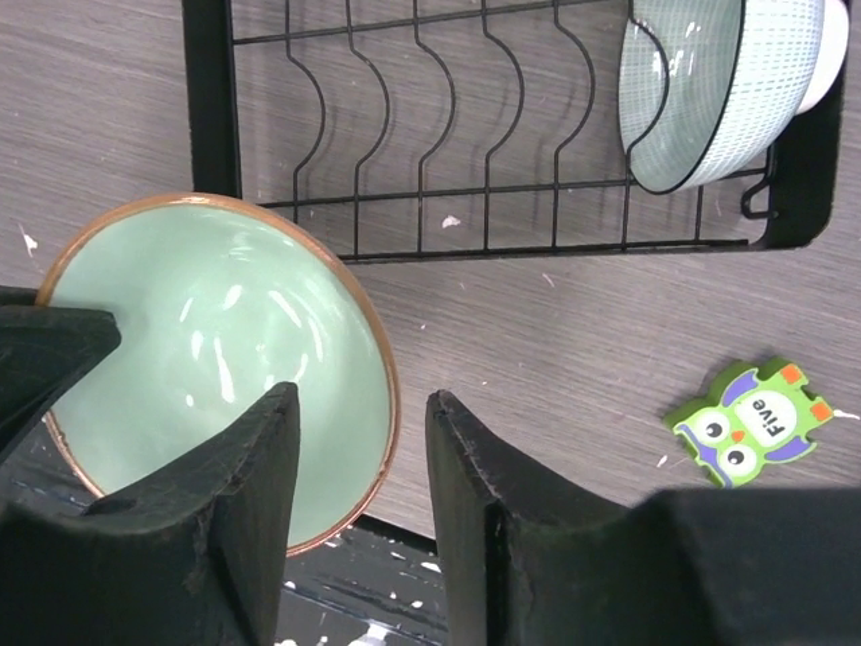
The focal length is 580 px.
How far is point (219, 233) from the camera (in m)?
0.168
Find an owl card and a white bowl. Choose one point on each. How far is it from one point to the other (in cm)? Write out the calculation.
Owl card: at (745, 427), depth ≈ 30.8 cm
White bowl: at (725, 120), depth ≈ 21.2 cm
Difference across the image ≈ 14.6 cm
Depth difference = 30.8 - 21.2 = 9.6 cm
Distance = √(difference across the image² + depth difference²) = √(14.6² + 9.6²) = 17.5 cm
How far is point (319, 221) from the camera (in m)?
0.351
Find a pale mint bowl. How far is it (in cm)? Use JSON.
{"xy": [242, 310], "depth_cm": 19.0}
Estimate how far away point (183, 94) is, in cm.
35.4
